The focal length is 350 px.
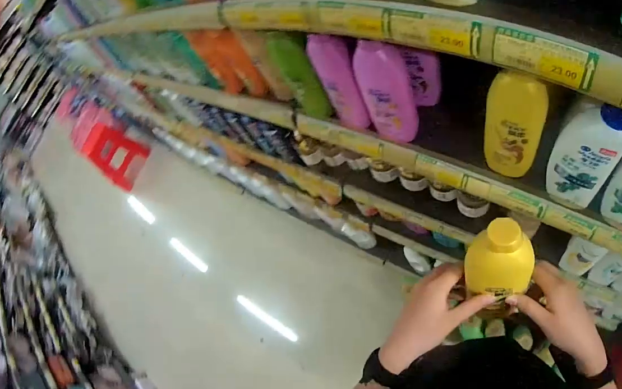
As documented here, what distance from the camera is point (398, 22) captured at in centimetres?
29.0

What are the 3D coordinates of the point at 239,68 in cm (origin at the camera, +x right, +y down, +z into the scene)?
(-15.9, -25.5, 67.2)

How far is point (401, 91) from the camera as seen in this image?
17.29 inches

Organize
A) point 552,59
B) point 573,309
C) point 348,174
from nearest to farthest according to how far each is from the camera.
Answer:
point 552,59
point 573,309
point 348,174

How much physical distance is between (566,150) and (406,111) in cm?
23.0

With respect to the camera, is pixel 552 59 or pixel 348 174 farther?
pixel 348 174

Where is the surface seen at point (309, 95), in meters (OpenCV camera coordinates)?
(-0.007, -0.169, 0.577)

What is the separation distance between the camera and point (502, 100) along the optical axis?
0.330 m

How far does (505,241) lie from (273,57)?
471 millimetres

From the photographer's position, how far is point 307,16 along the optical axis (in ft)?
1.174

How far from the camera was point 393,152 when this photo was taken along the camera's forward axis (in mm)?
544

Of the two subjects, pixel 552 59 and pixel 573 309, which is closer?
pixel 552 59

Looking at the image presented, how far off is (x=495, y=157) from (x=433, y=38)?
0.218m

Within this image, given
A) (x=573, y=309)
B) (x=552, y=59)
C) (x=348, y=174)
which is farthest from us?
(x=348, y=174)

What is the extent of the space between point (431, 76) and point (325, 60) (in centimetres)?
16.7

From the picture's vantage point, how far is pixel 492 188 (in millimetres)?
451

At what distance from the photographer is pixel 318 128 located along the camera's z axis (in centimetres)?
63.5

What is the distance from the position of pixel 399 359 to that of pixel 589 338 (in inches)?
8.43

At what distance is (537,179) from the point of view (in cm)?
39.7

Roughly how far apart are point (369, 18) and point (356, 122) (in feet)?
0.879

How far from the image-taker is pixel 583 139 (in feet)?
0.897

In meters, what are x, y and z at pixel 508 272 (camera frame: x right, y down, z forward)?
(0.185, 0.075, 0.283)
